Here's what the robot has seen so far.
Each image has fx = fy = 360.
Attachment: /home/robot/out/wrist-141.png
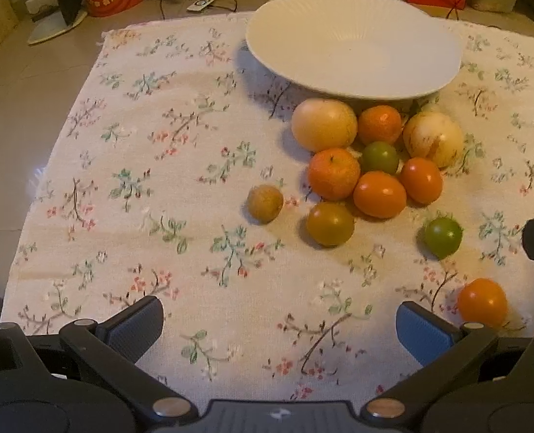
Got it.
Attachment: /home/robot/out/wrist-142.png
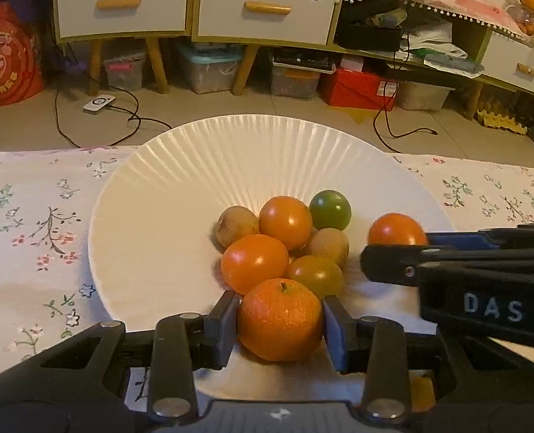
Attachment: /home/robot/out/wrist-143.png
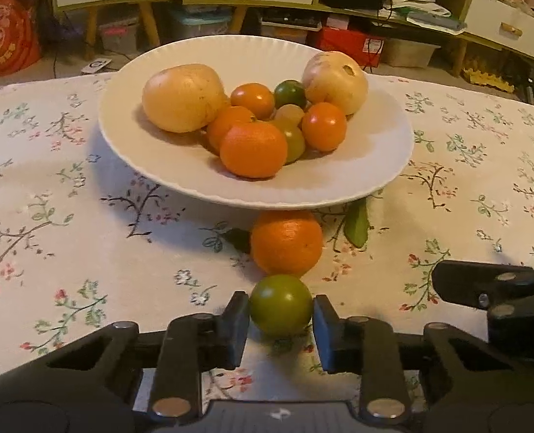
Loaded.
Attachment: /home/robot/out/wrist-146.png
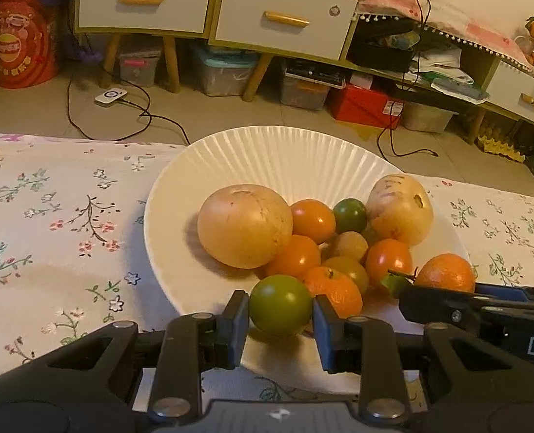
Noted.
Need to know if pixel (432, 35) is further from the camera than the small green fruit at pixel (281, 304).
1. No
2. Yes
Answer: 2
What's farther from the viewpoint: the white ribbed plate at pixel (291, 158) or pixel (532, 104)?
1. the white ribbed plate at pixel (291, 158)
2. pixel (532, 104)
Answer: 2
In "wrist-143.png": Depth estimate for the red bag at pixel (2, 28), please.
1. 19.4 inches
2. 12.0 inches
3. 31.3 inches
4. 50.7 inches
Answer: 3
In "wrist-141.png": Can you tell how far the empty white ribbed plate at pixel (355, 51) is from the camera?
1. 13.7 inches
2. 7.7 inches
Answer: 1
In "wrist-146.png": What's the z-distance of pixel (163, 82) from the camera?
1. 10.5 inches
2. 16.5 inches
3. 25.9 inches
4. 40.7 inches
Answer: 4
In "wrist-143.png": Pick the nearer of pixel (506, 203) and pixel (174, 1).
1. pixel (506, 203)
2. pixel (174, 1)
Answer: 1
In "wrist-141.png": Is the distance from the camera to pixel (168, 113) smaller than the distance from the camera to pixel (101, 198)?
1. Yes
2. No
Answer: 2
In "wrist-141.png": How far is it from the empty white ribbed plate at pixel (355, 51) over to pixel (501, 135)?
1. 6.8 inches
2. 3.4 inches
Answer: 1
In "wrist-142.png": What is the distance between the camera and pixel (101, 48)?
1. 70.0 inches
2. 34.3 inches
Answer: 2
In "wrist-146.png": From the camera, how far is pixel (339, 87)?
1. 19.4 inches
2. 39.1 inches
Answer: 2
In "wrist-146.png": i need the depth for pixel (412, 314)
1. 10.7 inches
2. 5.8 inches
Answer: 2
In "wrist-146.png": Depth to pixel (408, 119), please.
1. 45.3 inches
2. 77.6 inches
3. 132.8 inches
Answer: 1
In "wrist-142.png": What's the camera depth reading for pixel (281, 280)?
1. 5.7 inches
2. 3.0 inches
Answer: 1
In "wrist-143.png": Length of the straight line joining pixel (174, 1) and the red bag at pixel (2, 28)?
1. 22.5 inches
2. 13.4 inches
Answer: 1
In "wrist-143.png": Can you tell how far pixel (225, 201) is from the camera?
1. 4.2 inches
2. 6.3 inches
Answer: 2
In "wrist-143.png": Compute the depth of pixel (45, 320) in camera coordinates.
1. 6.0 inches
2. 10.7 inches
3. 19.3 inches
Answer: 1
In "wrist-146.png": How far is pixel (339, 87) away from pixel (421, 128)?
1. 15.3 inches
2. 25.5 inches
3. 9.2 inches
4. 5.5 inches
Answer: 1
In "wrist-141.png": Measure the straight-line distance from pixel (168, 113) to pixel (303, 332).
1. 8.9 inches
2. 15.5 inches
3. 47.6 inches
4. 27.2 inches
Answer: 1
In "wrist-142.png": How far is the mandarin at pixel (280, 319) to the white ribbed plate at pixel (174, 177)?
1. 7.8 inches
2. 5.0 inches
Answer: 2
